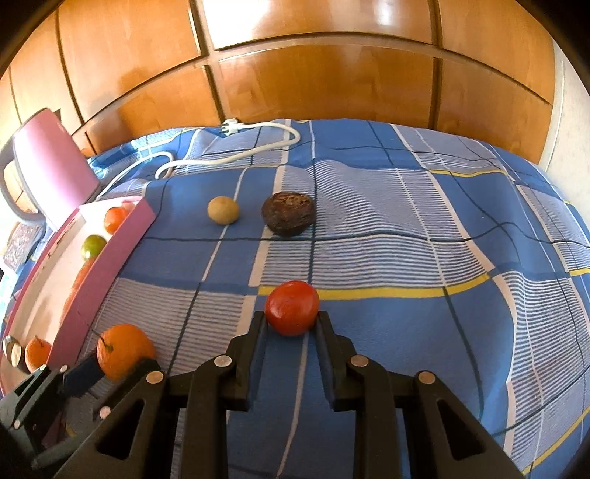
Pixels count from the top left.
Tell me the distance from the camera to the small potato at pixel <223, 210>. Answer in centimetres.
18.4
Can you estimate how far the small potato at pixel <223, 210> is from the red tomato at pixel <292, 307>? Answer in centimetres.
11.4
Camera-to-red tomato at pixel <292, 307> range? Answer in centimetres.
11.0
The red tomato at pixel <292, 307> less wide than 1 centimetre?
No.
